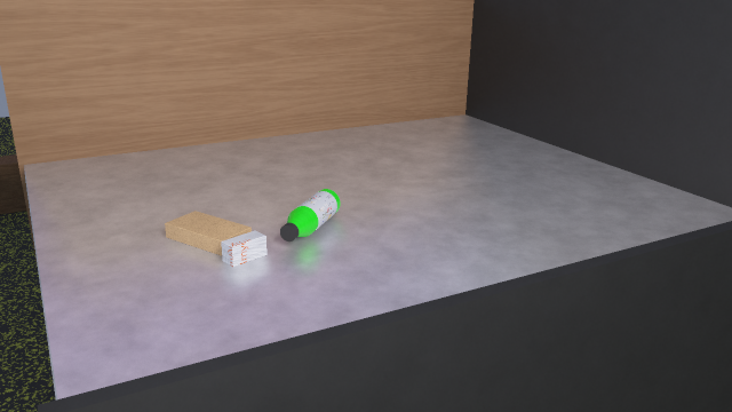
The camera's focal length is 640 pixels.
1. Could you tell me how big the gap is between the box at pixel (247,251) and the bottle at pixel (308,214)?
approximately 4cm
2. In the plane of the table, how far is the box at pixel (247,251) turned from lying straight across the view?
approximately 45 degrees
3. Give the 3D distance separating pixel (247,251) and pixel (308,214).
approximately 13cm
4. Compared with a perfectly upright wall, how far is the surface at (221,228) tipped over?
approximately 90 degrees
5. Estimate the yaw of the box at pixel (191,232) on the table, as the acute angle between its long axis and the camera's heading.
approximately 58 degrees
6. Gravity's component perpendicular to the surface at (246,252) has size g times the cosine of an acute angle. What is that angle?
approximately 90 degrees
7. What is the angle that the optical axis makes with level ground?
approximately 21 degrees
